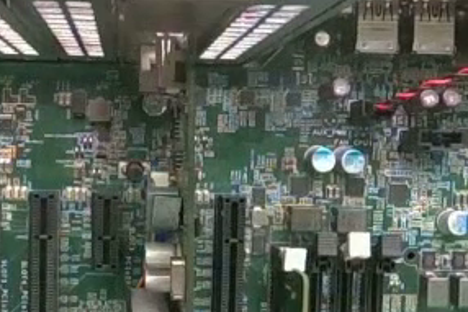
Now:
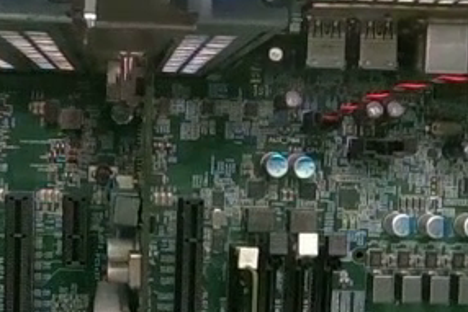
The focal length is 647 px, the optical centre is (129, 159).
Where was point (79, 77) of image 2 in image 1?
[107, 66]
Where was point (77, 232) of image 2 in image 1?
[108, 233]
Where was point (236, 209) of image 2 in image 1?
[278, 207]
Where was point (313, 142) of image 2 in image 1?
[360, 135]
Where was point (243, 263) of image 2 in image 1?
[289, 266]
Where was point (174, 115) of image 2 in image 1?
[210, 106]
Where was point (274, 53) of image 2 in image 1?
[320, 37]
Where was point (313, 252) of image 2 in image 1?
[365, 253]
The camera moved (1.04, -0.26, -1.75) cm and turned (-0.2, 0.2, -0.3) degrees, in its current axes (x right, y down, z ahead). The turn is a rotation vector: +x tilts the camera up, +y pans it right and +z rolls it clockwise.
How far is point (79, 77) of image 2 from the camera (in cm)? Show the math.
In image 1: (107, 66)
Lens distortion: small
Corrected for the turn = (107, 66) rotated by (0.2, -0.2, 0.3) degrees = (105, 64)
Shift in x = 105 - 79 = 26 px
Pixels from centre = 105 - 129 = -24 px
Depth = (focal length * move right - pixels from centre * move ahead) / shift = (647 * 1.04 - (-24) * (-1.75)) / 26 = (672.88 - 42) / 26 = 630.88 / 26 = 24.3 cm
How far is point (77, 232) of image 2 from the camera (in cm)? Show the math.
In image 1: (108, 233)
Lens distortion: small
Corrected for the turn = (108, 233) rotated by (0.2, -0.2, 0.3) degrees = (105, 231)
Shift in x = 105 - 77 = 28 px
Pixels from centre = 105 - 129 = -24 px
Depth = (focal length * move right - pixels from centre * move ahead) / shift = (647 * 1.04 - (-24) * (-1.75)) / 28 = (672.88 - 42) / 28 = 630.88 / 28 = 22.5 cm
